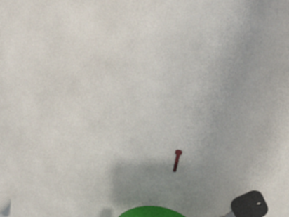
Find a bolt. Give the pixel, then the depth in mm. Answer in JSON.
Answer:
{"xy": [177, 154], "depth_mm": 202}

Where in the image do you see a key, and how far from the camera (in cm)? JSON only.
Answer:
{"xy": [245, 208], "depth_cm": 20.5}

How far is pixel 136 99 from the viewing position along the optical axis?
0.664 feet

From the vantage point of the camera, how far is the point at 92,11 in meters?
0.193

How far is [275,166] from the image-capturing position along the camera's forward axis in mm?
195

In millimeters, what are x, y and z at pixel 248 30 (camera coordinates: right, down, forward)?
(70, -53, 176)

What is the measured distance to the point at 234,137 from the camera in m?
0.195

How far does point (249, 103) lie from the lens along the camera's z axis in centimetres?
18.7

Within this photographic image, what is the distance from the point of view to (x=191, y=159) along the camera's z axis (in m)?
0.205

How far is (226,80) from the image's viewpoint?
18.7cm

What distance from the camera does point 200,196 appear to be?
212 mm
